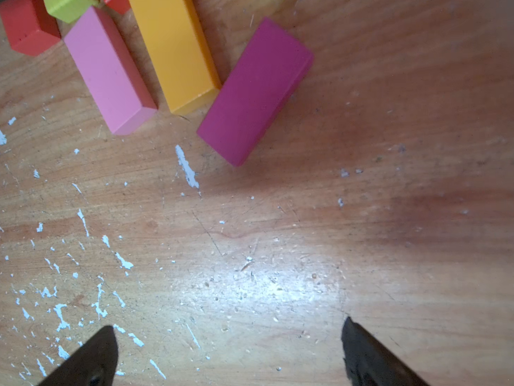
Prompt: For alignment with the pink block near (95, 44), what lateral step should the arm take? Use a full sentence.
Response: Seen from the wrist camera, the pink block near (95, 44) is offset from the fingertips by 0.080 meters left.

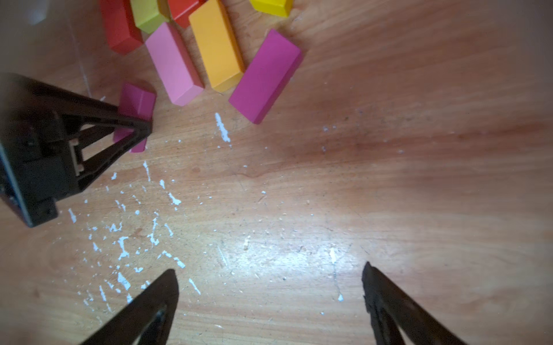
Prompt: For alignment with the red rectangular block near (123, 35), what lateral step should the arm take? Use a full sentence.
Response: Seen from the wrist camera, the red rectangular block near (123, 35) is offset from the fingertips by 0.144 meters left.

